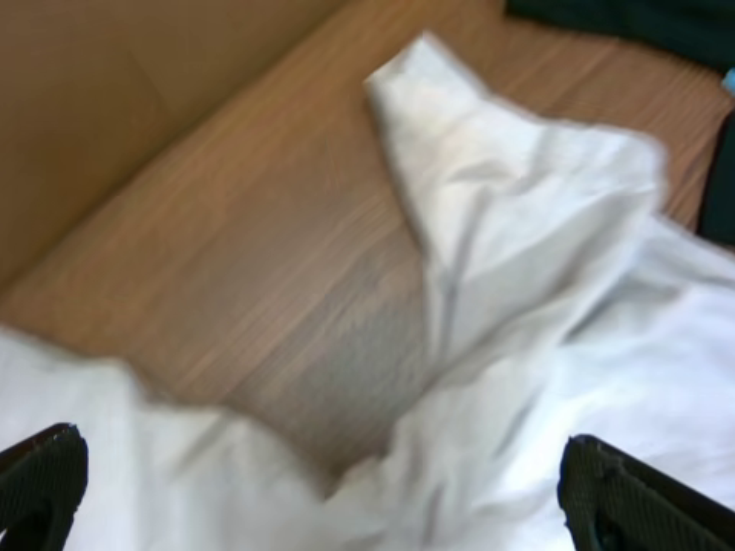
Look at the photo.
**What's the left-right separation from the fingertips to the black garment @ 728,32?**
26.5 cm to the right

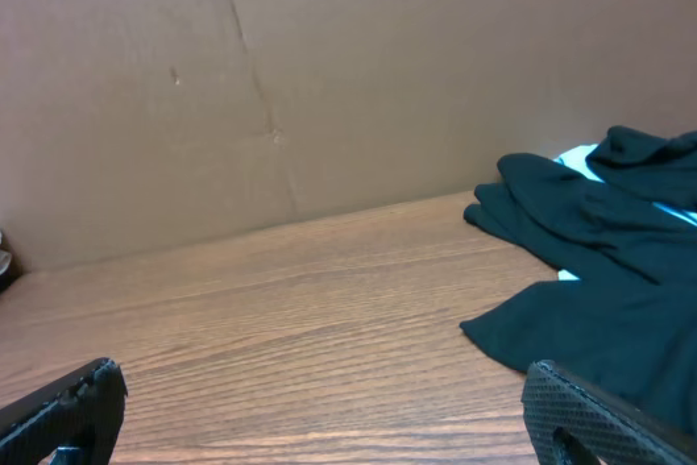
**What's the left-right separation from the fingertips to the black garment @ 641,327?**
22.5 cm to the right

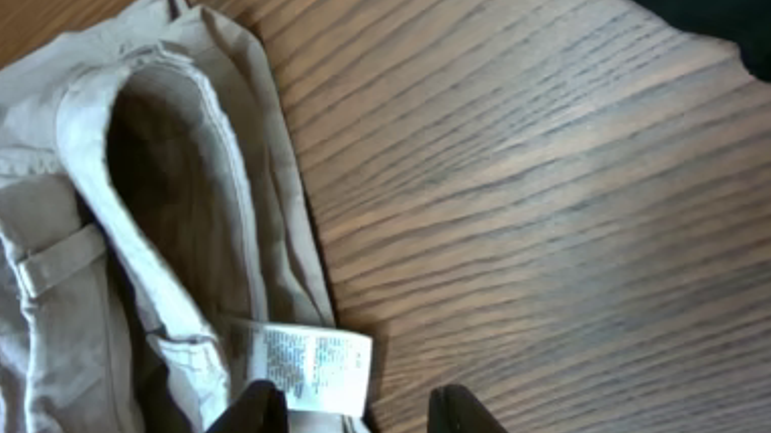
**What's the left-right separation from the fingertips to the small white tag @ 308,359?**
1.9 cm to the left

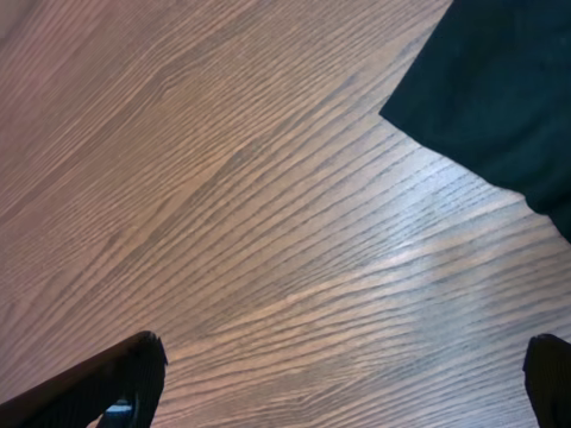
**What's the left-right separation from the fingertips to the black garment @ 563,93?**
11.8 cm to the right

